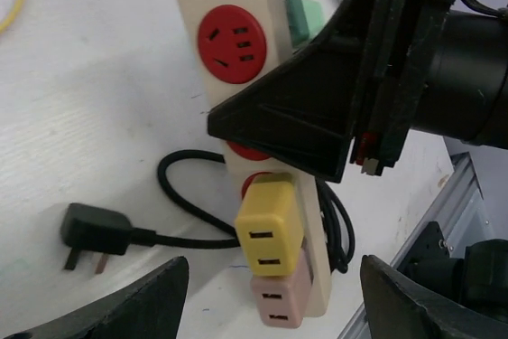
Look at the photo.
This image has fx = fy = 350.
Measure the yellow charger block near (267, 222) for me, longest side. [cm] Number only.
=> 5.6
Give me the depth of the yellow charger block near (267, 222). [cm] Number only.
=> 17.1
